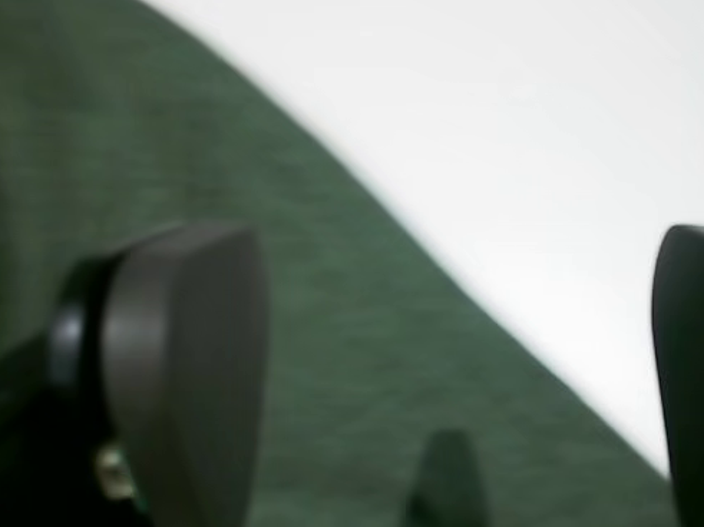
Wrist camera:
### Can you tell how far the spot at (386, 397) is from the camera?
24.6 cm

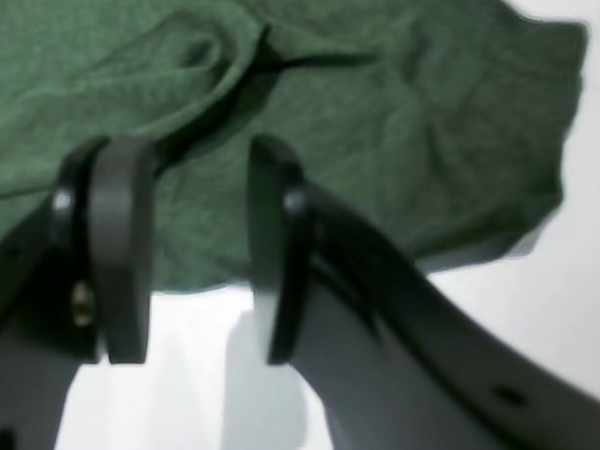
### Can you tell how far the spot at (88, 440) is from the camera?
19.0 cm

